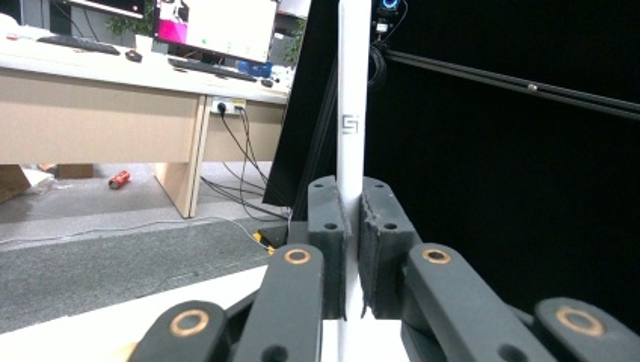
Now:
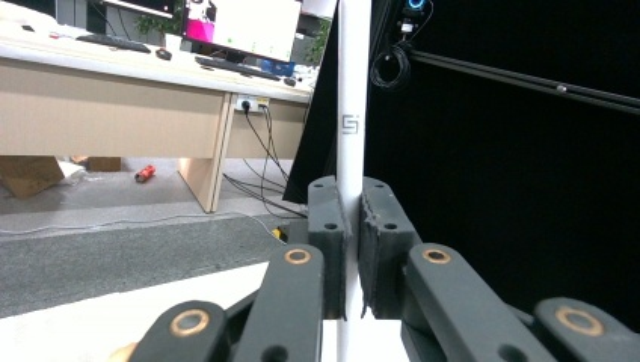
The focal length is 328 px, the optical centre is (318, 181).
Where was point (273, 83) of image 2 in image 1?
[250, 85]
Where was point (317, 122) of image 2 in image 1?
[295, 123]
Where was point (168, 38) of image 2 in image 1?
[138, 39]
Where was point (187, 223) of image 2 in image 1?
[164, 230]
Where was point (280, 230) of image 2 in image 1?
[260, 233]
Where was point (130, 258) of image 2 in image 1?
[103, 269]
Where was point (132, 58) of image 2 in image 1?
[99, 60]
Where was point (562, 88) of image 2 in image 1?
[532, 86]
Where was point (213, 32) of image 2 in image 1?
[186, 33]
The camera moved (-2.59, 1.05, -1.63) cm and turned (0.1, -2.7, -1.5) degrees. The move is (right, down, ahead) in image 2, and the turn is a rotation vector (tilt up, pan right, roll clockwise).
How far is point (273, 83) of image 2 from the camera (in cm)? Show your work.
Match in image 1: (250, 85)
Lens distortion: small
With the camera's turn undone = (250, 85) rotated by (-0.1, 2.7, 1.5) degrees = (269, 85)
Disparity in x = 269 - 273 = -4 px, too small to triangulate
Depth by eye ≈ 172.6 cm
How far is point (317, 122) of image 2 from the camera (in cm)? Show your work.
Match in image 1: (295, 123)
Lens distortion: small
With the camera's turn undone = (295, 123) rotated by (-0.1, 2.7, 1.5) degrees = (312, 123)
Disparity in x = 312 - 317 = -5 px, too small to triangulate
Depth by eye ≈ 154.9 cm
